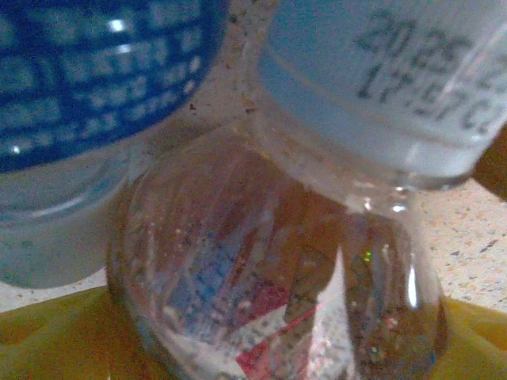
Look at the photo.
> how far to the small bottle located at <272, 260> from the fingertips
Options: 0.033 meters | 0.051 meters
0.033 meters
